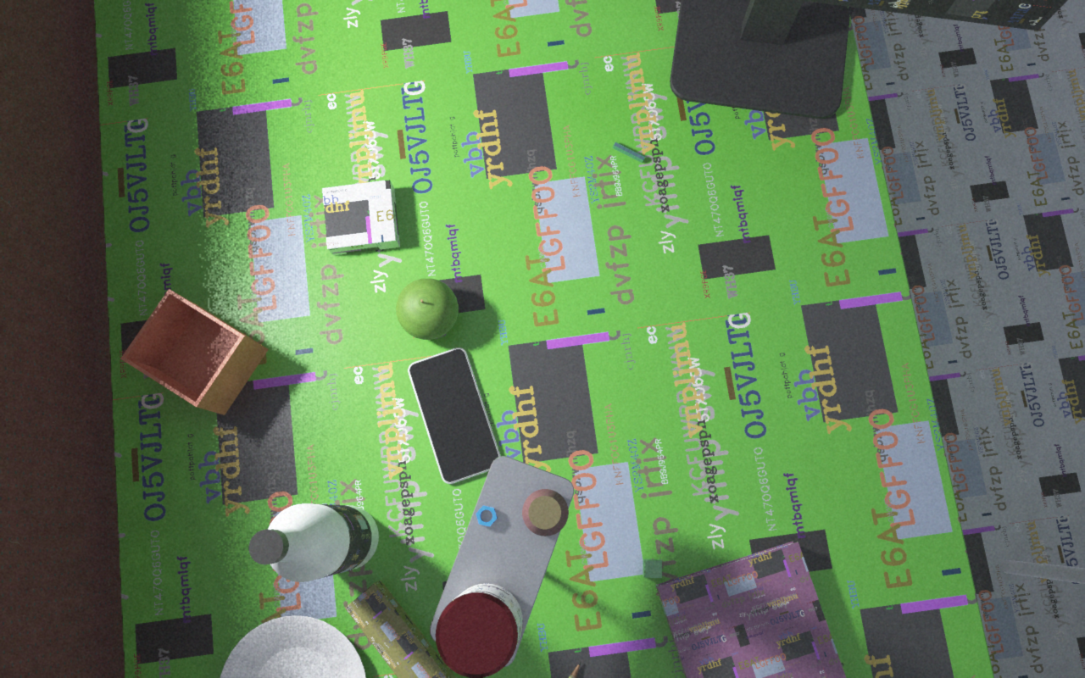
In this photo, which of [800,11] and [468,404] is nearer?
[468,404]

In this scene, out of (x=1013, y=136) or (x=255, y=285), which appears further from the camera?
(x=1013, y=136)

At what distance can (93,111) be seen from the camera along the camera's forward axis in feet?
4.10

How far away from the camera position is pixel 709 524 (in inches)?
42.52

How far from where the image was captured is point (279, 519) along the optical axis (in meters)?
0.89

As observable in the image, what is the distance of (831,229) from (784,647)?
507 millimetres

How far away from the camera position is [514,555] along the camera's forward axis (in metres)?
0.93

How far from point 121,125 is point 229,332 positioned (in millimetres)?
320

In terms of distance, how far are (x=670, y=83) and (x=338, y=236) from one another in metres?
0.47

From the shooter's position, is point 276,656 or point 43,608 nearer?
point 43,608

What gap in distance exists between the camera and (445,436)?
109.9cm

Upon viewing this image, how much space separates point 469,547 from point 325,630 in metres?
0.24

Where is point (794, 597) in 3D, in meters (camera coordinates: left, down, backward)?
(-0.287, 0.294, -1.038)

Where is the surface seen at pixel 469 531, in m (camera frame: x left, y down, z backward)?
(0.075, 0.198, -0.937)

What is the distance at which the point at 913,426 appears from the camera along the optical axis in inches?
43.15

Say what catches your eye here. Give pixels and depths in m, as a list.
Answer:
- can [479,630]: 0.813 m

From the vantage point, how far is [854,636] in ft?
3.45

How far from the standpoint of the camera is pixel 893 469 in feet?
3.57
